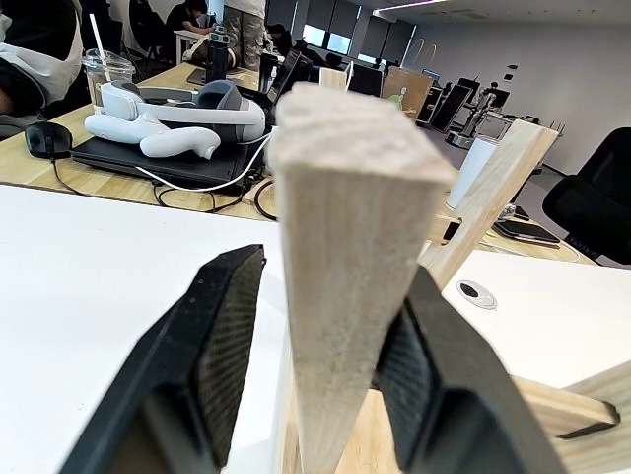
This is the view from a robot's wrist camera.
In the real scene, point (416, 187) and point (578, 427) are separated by 5.4 inches, point to point.
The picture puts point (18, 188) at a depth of 14.9 inches.
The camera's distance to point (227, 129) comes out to 23.5 inches.
